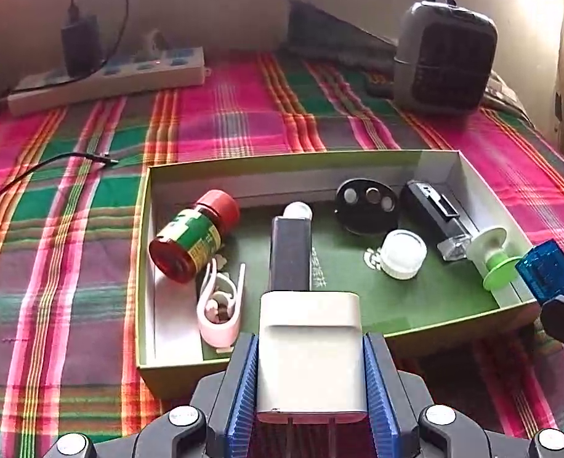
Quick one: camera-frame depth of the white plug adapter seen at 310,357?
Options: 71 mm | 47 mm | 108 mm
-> 108 mm
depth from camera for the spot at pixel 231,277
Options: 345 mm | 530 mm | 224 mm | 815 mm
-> 224 mm
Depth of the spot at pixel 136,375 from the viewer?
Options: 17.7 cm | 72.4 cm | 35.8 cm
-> 17.7 cm
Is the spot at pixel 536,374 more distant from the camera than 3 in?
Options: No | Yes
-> Yes
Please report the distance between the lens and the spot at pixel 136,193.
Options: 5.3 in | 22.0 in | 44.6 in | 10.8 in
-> 10.8 in
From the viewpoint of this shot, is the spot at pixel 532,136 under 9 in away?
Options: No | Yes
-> No
